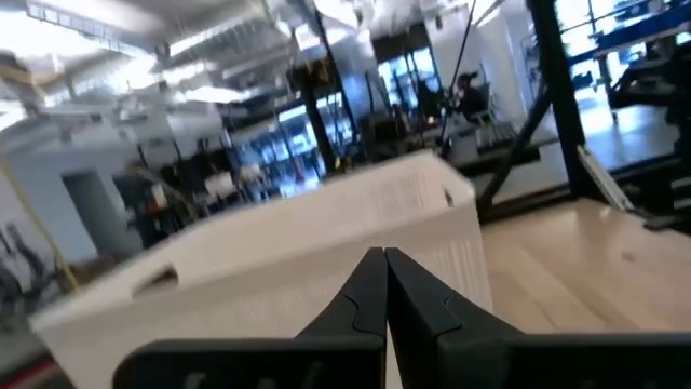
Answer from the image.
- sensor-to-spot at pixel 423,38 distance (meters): 4.44
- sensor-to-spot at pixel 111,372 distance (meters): 0.27
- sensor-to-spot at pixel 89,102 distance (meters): 4.44
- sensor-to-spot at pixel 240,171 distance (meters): 5.08
